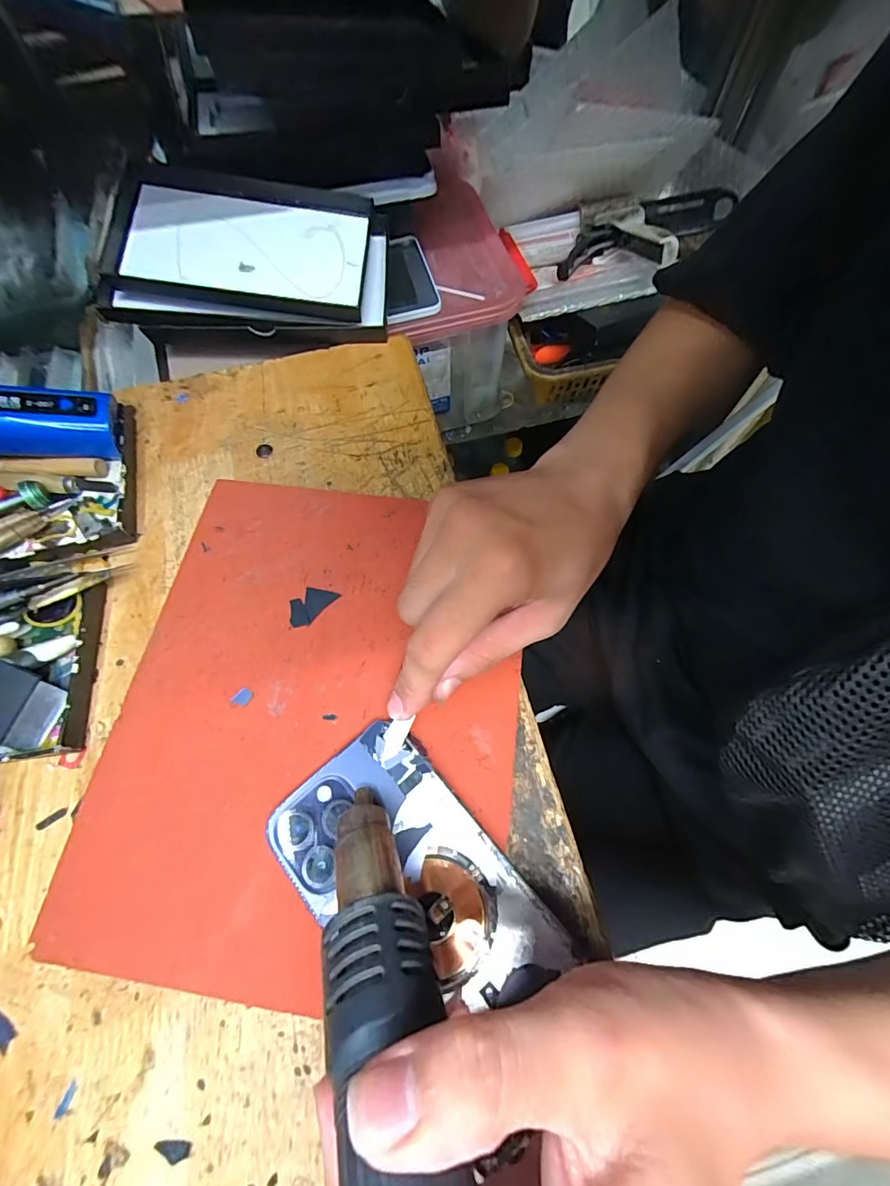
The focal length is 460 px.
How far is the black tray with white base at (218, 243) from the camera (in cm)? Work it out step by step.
Opposite edges: (107, 230), (366, 271)
Real size ≈ 18.5 cm
Size in the image = √((366 − 107)² + (271 − 230)²) = 262 px
Distance from the camera = focal length × real size ÷ size in the image = 460 × 18.5 ÷ 262 = 32.5 cm
